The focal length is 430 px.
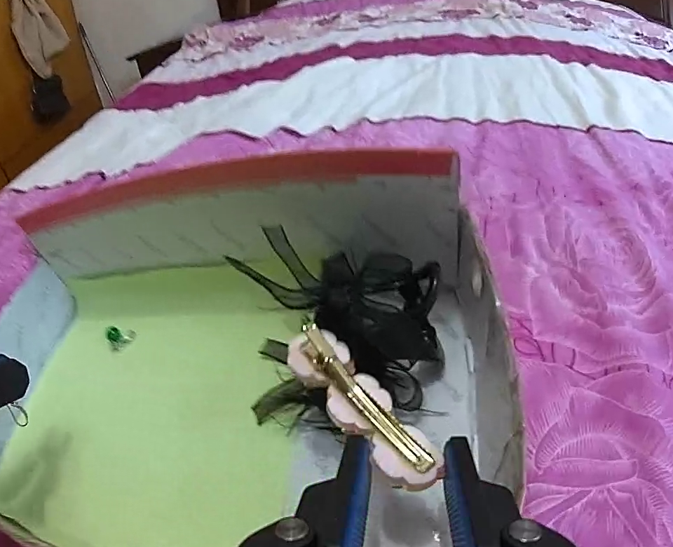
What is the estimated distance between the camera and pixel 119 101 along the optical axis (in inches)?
31.16

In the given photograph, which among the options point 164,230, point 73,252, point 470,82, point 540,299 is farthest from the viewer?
point 470,82

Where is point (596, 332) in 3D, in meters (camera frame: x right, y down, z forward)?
(0.119, 0.024, 0.171)

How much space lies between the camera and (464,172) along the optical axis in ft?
0.955

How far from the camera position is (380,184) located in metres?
0.172

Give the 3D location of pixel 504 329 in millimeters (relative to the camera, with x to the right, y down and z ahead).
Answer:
(54, 18, 132)

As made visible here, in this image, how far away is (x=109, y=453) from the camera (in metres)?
0.182

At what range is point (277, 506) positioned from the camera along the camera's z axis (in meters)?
0.148

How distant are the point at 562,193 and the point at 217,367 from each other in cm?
23.8

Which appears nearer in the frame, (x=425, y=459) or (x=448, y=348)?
(x=425, y=459)

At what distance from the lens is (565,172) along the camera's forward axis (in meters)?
0.280

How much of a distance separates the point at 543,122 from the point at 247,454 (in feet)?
1.233

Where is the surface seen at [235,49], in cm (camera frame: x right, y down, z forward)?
(-27.6, -58.4, 99.0)

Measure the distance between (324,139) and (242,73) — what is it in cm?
49.8

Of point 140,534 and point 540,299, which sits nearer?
point 140,534

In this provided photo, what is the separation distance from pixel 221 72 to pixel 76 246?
716 mm

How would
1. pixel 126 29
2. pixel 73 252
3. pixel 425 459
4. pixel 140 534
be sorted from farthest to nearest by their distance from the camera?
pixel 126 29 > pixel 73 252 > pixel 140 534 > pixel 425 459

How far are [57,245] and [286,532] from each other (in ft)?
0.818

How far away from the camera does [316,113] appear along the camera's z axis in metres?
0.437

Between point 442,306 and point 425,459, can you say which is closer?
point 425,459

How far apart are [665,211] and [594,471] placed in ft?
0.681

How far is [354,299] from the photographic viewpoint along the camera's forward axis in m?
0.166

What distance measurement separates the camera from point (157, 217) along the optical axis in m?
0.211
